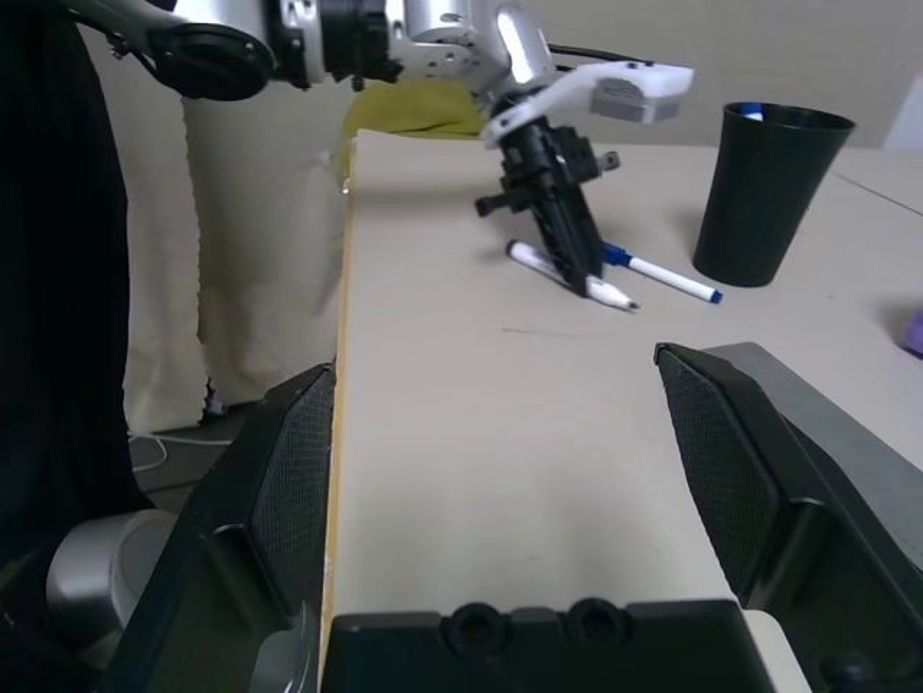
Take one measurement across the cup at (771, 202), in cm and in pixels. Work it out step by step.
Physical size ≈ 12.9 cm
Edges: (754, 286), (791, 107)
Apparent size = √((791 − 754)² + (286 − 107)²) = 183 px
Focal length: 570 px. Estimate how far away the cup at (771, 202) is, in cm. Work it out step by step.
Depth = focal length × physical size ÷ apparent size = 570 × 12.9 ÷ 183 = 40.2 cm
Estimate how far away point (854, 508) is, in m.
0.076
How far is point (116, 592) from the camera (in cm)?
33.8
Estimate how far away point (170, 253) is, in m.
1.133
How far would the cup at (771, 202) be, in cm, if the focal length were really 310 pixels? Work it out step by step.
Depth = focal length × physical size ÷ apparent size = 310 × 12.9 ÷ 183 = 21.9 cm
